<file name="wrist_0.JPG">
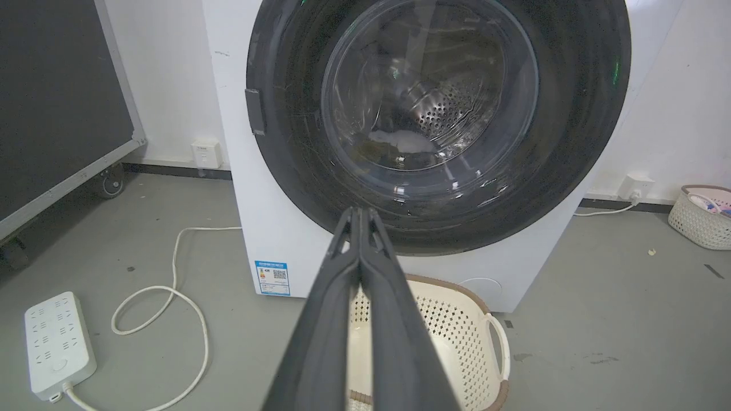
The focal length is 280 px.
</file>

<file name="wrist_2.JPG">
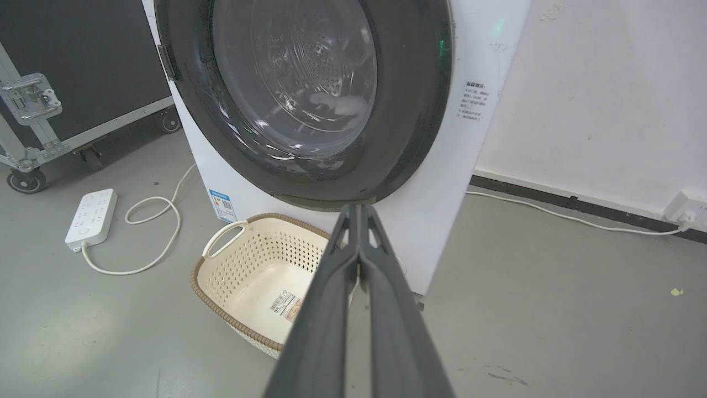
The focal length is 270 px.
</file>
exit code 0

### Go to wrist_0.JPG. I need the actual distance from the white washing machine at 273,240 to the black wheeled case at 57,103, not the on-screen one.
about 28.8 inches

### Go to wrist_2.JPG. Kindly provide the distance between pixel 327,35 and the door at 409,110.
about 7.2 inches

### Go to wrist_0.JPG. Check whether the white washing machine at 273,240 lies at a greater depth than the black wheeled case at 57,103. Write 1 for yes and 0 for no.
0

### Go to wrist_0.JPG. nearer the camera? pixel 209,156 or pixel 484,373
pixel 484,373

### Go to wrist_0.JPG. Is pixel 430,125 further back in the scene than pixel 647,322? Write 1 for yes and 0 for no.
0

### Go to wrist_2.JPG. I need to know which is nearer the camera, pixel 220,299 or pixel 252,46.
pixel 252,46

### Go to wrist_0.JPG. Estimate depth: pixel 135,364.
about 20.9 inches

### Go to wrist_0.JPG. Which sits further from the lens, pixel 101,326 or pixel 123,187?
pixel 123,187

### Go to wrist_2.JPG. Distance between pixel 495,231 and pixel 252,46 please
about 31.4 inches

